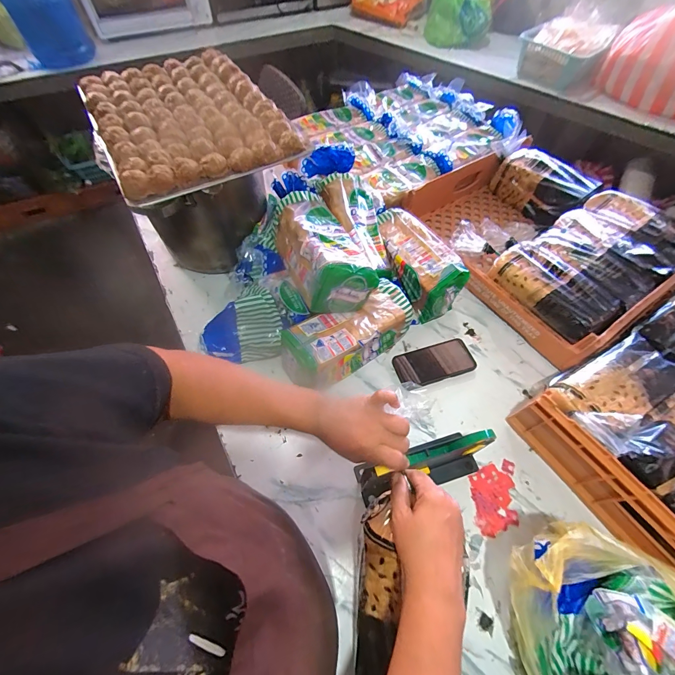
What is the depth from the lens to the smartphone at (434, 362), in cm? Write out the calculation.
Edge pixels: (396, 375), (470, 352)
True size across the line of sight ≈ 16.4 cm
Size in pixels = √((470 − 396)² + (375 − 352)²) = 77 px
Focal length ≈ 330 px
Depth = focal length × true size ÷ size in pixels = 330 × 16.4 ÷ 77 = 70.3 cm
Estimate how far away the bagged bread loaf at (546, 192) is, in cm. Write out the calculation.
Edge pixels: (503, 158), (582, 205)
True size across the line of sight ≈ 25.8 cm
Size in pixels = √((582 − 503)² + (205 − 158)²) = 92 px
Depth = focal length × true size ÷ size in pixels = 330 × 25.8 ÷ 92 = 92.5 cm
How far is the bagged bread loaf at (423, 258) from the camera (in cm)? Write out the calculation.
Edge pixels: (388, 209), (443, 315)
True size across the line of sight ≈ 28.5 cm
Size in pixels = √((443 − 388)² + (315 − 209)²) = 119 px
Depth = focal length × true size ÷ size in pixels = 330 × 28.5 ÷ 119 = 79.0 cm
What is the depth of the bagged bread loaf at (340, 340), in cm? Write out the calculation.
Edge pixels: (284, 370), (410, 304)
True size across the line of sight ≈ 29.1 cm
Size in pixels = √((410 − 284)² + (370 − 304)²) = 142 px
Depth = focal length × true size ÷ size in pixels = 330 × 29.1 ÷ 142 = 67.6 cm
